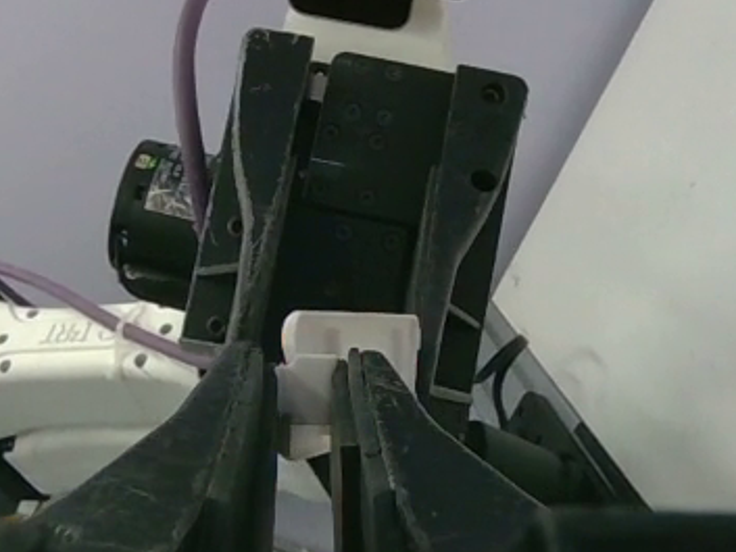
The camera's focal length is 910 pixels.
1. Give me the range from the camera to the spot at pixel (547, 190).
0.765 metres
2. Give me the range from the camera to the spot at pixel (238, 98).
0.261 metres
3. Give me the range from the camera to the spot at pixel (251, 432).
0.106 metres
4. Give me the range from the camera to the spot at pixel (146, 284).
0.369 metres
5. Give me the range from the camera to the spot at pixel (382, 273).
0.275 metres
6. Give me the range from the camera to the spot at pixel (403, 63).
0.282 metres
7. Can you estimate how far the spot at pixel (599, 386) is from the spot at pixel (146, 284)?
0.287 metres
